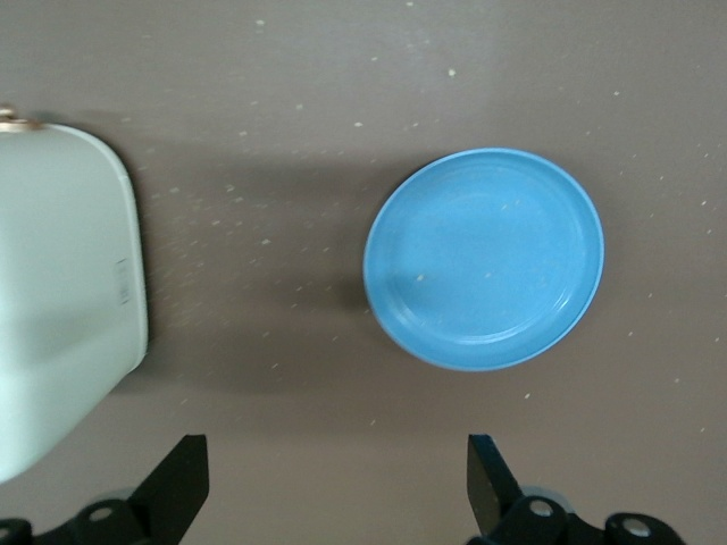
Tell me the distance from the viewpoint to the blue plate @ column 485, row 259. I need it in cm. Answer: Its depth is about 38.4 centimetres.
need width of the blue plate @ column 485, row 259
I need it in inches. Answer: 7.8 inches or so.
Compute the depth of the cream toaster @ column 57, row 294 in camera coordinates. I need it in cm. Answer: Around 28.5 centimetres.
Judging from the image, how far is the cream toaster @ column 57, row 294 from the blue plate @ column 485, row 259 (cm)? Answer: Somewhere around 32.3 centimetres.
